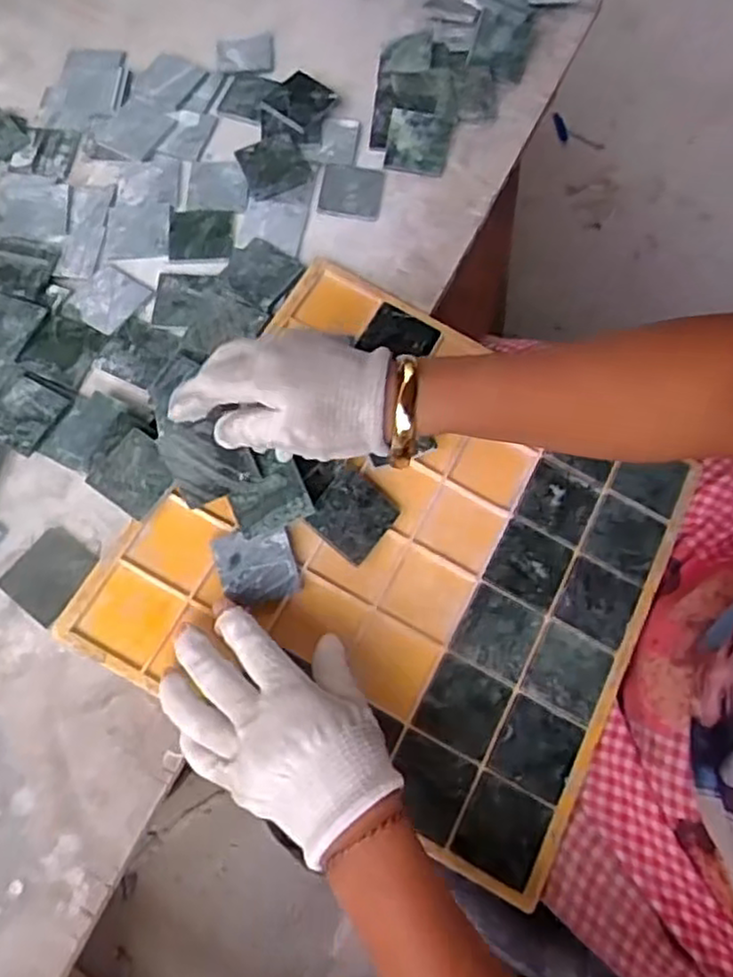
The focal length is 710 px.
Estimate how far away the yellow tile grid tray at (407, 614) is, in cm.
47.0
